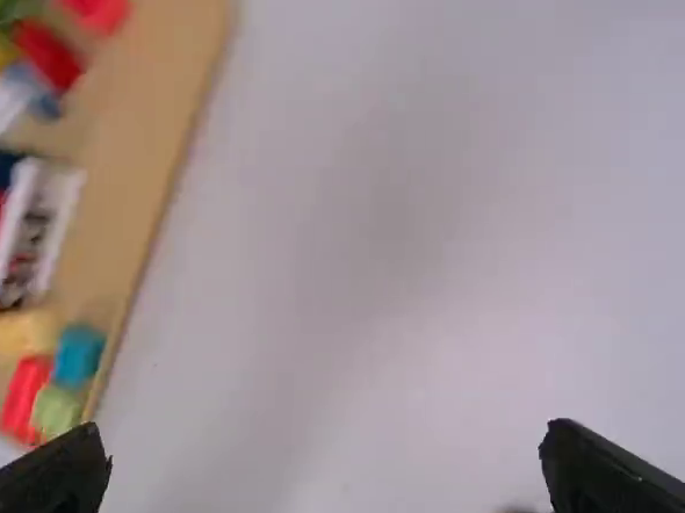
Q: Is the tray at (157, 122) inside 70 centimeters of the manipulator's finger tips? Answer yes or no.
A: Yes
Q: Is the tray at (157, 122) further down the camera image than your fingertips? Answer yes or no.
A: No
